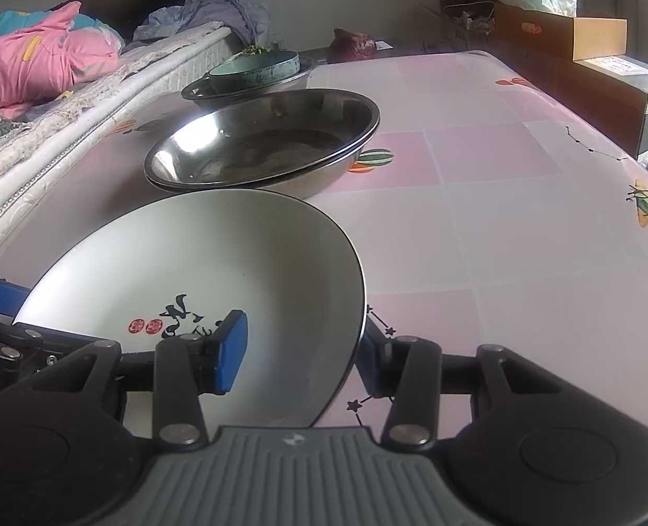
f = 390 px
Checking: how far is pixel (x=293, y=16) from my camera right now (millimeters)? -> 1652
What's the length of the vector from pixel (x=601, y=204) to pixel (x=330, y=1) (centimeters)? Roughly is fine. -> 185
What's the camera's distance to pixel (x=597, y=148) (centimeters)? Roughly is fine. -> 27
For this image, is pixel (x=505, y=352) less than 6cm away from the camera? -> Nope
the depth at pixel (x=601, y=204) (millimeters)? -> 220
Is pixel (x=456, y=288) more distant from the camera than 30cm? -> Nope
